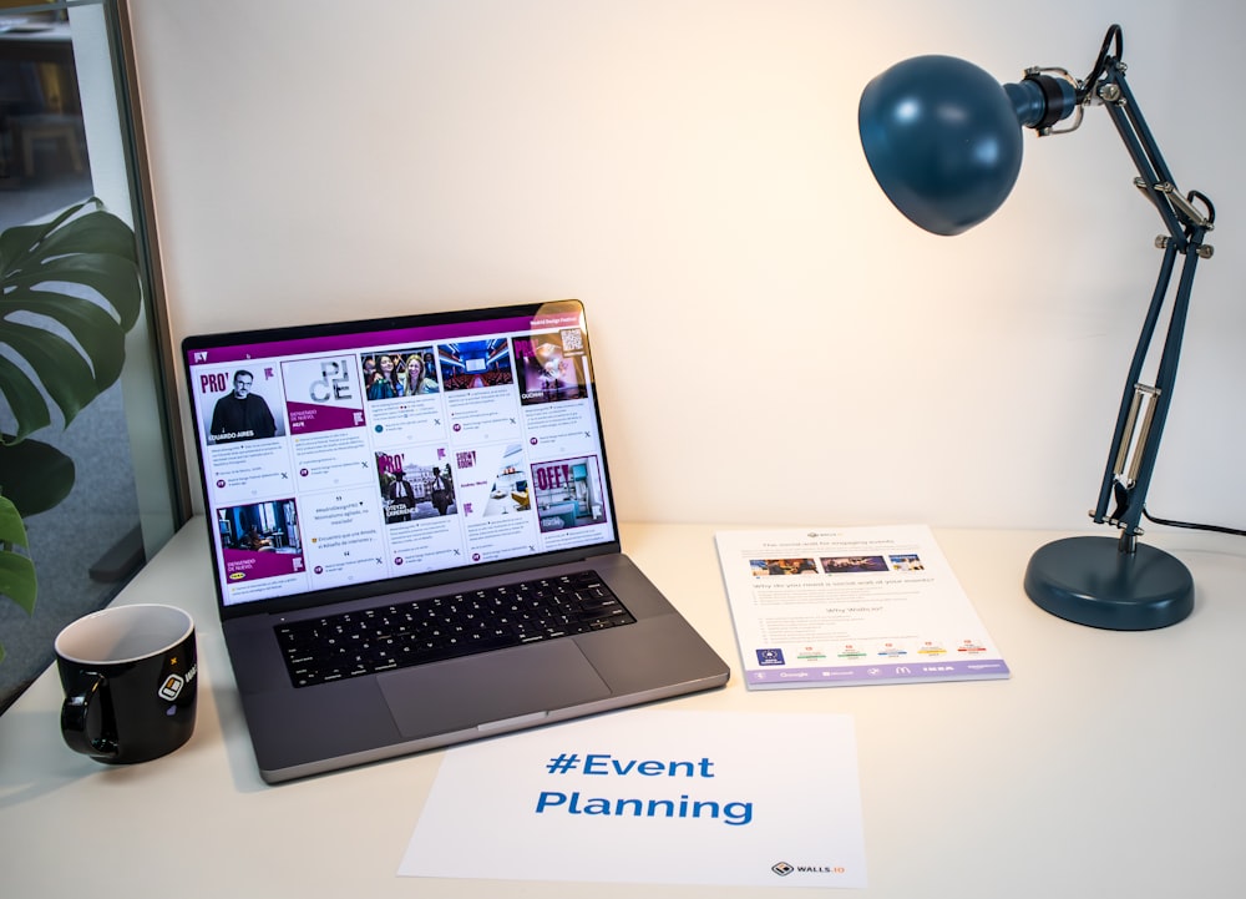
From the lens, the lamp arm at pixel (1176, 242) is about 126.5 centimetres away.
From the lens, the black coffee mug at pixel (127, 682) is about 110.7 centimetres away.
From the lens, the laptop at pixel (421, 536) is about 133.7 centimetres away.
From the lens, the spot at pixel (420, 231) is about 139.2 centimetres away.
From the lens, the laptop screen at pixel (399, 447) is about 133.7 centimetres away.
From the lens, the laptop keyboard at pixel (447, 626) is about 126.9 centimetres away.
